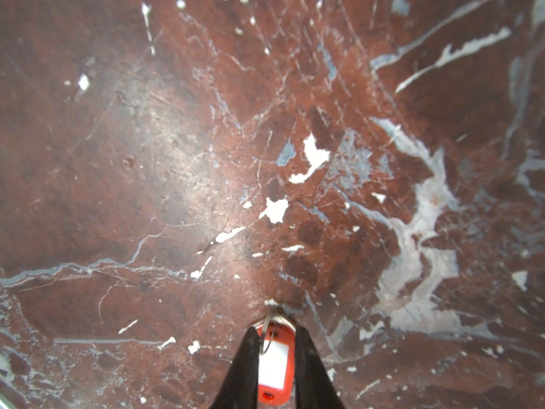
**Question:** Locate a red tag with one point. (Use 'absent' if it's out of view.)
**Answer:** [274, 357]

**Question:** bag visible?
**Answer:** Nope.

**Question:** how far is it the surface at [276, 202] to the surface at [300, 30]
In cm, please.
**Answer:** About 5.4 cm.

**Question:** What's the range from the camera to the surface at [456, 24] in cm?
**Answer:** About 6.7 cm.

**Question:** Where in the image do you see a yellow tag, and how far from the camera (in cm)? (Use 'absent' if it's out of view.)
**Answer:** absent

